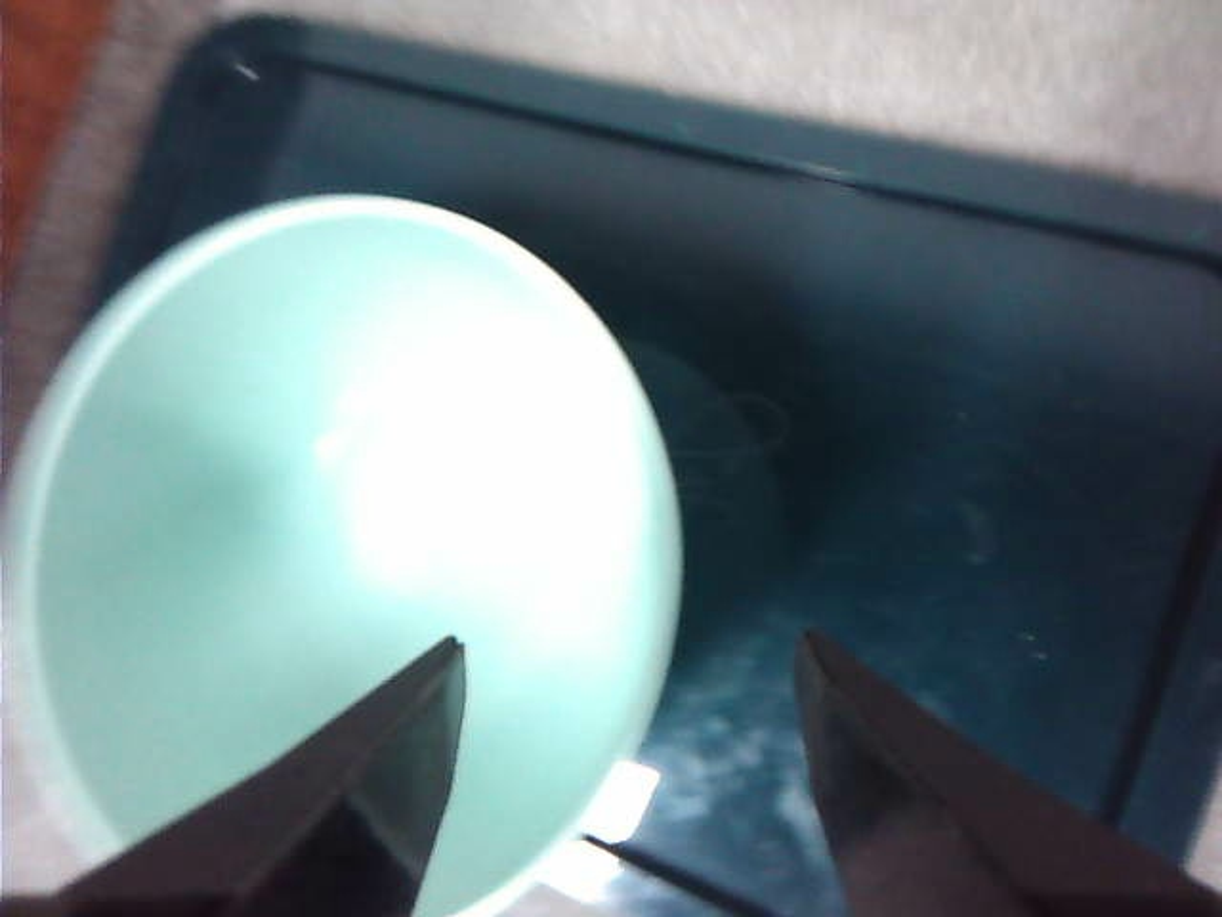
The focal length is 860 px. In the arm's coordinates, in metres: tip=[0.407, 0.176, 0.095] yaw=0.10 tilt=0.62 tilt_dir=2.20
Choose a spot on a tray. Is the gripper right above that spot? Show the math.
Tray: at (955, 440)
Going straight down, the gripper lands at: (642, 660)
Error right in the picture ≈ 0.046 m
Error up in the picture ≈ 0.040 m
Picture right, in the arm's axes = (cos(yaw), sin(yaw)) = (cos(0.10), sin(0.10)) = (0.995, 0.100)
Picture up, in the arm's axes = (-sin(yaw), cos(yaw)) = (-0.100, 0.995)
Move = error right * picture right + error up * picture up = 0.046 * (0.995, 0.100) + 0.040 * (-0.100, 0.995) = (0.042, 0.044) m
New position = tip + move = (0.407, 0.176) + (0.042, 0.044) = (0.449, 0.220) m
Distance to move = sqrt(0.042^2 + 0.044^2) = 0.061 m
Lined up (within 0.02 m)? 0.061 >= 0.02, so no
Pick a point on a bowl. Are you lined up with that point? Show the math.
Bowl: at (327, 537)
Going straight down, the gripper lands at: (642, 660)
Error right in the picture ≈ -0.088 m
Error up in the picture ≈ 0.022 m
Picture right, in the arm's axes = (cos(yaw), sin(yaw)) = (cos(0.10), sin(0.10)) = (0.995, 0.100)
Picture up, in the arm's axes = (-sin(yaw), cos(yaw)) = (-0.100, 0.995)
Move = error right * picture right + error up * picture up = -0.088 * (0.995, 0.100) + 0.022 * (-0.100, 0.995) = (-0.090, 0.013) m
New position = tip + move = (0.407, 0.176) + (-0.090, 0.013) = (0.317, 0.189) m
Distance to move = sqrt((-0.090)^2 + 0.013^2) = 0.091 m
Lined up (within 0.02 m)? 0.091 >= 0.02, so no
